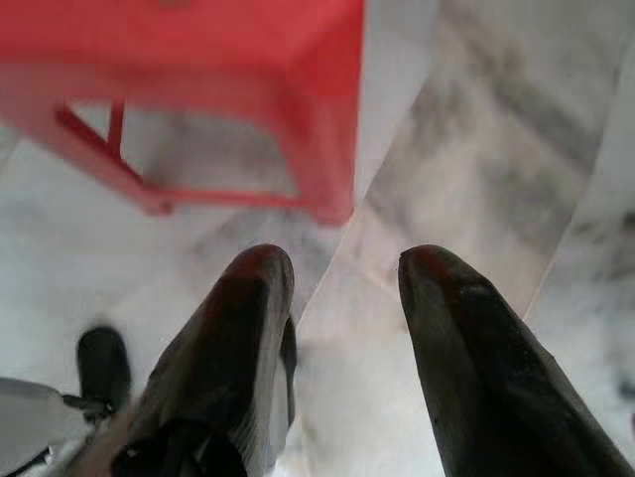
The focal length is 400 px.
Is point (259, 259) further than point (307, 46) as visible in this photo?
No

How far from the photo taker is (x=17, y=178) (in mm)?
611

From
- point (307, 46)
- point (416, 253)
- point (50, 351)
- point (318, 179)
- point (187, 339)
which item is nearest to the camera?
point (187, 339)

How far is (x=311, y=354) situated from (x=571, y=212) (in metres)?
0.48

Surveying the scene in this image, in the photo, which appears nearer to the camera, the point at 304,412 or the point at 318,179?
the point at 318,179

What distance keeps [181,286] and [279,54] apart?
501mm

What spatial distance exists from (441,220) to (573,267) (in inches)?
9.12

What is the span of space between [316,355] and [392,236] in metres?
0.22

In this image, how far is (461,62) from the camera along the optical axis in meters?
0.66

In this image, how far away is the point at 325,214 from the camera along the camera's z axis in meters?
0.53

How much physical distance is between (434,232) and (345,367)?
256mm

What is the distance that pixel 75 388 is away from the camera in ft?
1.98

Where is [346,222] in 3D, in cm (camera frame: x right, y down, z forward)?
(4.7, -1.7, 62.0)

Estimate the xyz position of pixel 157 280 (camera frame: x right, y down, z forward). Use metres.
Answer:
(-0.247, 0.074, 0.613)

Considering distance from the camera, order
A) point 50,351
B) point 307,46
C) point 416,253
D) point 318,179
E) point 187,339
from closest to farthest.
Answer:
1. point 187,339
2. point 416,253
3. point 307,46
4. point 318,179
5. point 50,351

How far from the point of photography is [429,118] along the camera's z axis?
64.9 centimetres

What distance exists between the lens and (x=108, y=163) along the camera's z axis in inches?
15.26

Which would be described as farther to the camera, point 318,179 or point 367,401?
point 367,401

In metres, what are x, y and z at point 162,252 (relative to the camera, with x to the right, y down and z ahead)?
(-0.240, 0.031, 0.615)

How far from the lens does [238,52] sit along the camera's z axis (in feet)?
0.60

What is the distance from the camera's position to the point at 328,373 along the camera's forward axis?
61.9cm

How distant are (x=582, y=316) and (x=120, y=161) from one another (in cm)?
70.8

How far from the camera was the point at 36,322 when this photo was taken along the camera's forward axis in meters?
0.60
